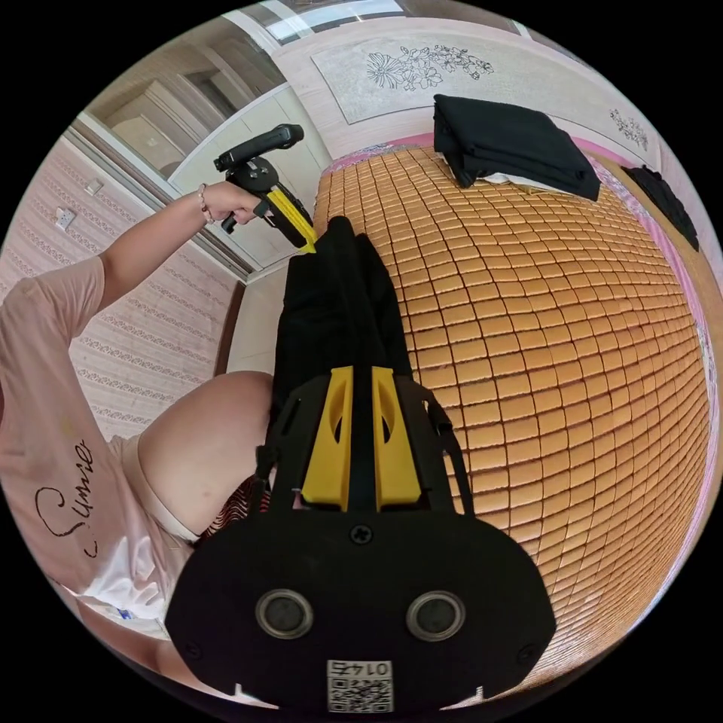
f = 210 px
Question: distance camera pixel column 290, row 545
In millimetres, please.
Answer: It's about 41 millimetres away.

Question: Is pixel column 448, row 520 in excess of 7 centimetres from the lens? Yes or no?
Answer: no

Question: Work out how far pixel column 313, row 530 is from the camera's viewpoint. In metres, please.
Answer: Looks like 0.045 metres.

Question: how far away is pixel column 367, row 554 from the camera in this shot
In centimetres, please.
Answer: Estimated at 4.0 centimetres.

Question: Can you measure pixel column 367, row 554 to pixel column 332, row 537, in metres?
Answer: Best guess: 0.010 metres.

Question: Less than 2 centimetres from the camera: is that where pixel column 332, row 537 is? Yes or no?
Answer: no

